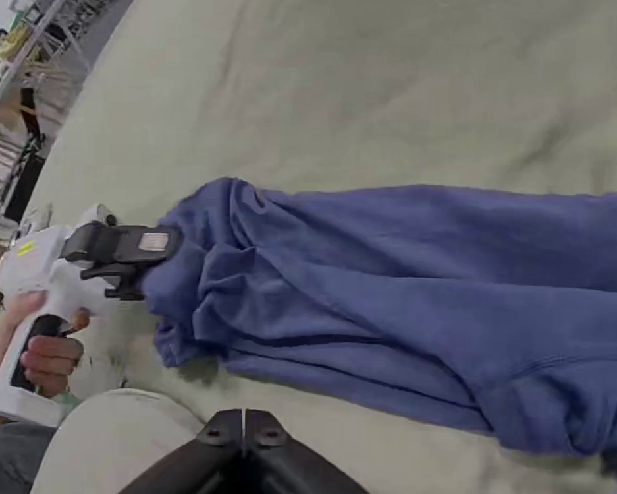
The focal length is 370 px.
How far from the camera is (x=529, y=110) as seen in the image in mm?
231

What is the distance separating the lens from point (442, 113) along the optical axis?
0.27m

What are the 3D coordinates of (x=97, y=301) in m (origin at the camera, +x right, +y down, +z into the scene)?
(-0.207, 0.055, 0.328)

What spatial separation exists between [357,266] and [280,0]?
0.42 meters

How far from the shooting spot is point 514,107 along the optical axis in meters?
0.24

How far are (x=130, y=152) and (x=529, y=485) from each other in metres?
0.63

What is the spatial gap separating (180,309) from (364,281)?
144mm

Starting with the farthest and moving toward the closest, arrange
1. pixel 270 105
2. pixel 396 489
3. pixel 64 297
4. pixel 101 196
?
pixel 101 196 > pixel 270 105 > pixel 64 297 > pixel 396 489

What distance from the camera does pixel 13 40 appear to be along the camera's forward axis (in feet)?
2.92

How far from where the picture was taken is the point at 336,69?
0.34 m

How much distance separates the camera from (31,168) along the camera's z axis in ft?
5.14

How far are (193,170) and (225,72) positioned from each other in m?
0.15

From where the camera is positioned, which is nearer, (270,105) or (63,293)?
(63,293)

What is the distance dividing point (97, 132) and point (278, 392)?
71.4 cm

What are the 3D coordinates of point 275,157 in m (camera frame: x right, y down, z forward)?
(-0.030, -0.086, 0.351)

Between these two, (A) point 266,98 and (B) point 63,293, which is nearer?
(B) point 63,293

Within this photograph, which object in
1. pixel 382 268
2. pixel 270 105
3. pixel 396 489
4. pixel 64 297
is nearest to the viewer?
pixel 396 489

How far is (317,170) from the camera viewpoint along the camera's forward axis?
1.041 feet

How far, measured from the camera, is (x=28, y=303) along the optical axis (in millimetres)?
291

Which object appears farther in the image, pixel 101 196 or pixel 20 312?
pixel 101 196

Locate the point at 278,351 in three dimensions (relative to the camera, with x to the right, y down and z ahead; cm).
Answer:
(-2.0, 7.4, 25.9)

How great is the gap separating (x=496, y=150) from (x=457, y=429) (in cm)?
18.0

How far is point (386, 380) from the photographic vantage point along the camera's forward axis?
0.710ft
